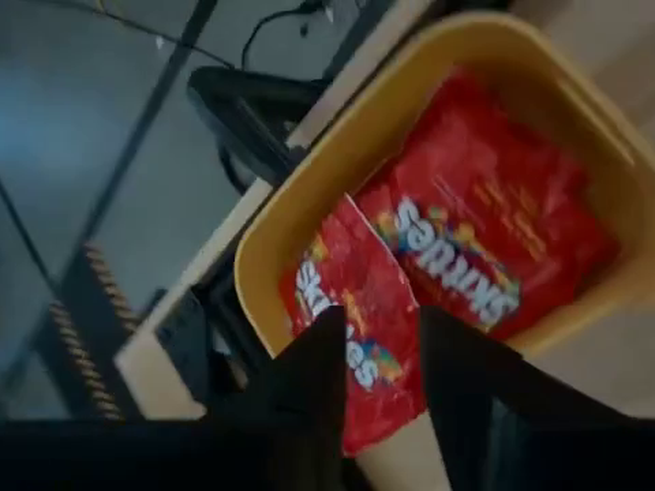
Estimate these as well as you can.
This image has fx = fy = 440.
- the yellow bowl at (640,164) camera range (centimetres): 12
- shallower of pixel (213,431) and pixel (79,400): pixel (213,431)
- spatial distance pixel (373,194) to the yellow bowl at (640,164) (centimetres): 8
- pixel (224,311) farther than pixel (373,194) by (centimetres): 10
